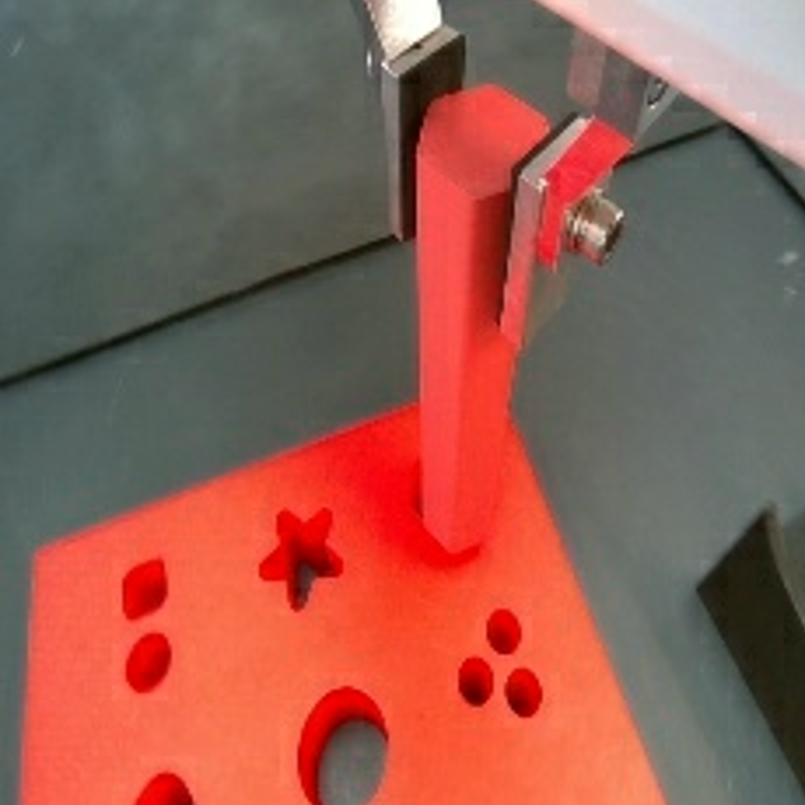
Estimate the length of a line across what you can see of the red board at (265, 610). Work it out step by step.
Real span ≈ 24.2 cm
Opposite edges: (33, 610), (586, 610)
Span in pixels = 586 − 33 = 553 px
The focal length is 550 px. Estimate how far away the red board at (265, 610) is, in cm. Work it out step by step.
Depth = focal length × real span ÷ span in pixels = 550 × 24.2 ÷ 553 = 24.1 cm
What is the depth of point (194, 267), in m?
0.367
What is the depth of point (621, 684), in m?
0.276
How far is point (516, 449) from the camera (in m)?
0.278
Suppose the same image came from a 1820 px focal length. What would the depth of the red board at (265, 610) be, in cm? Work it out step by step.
Depth = focal length × real span ÷ span in pixels = 1820 × 24.2 ÷ 553 = 79.6 cm
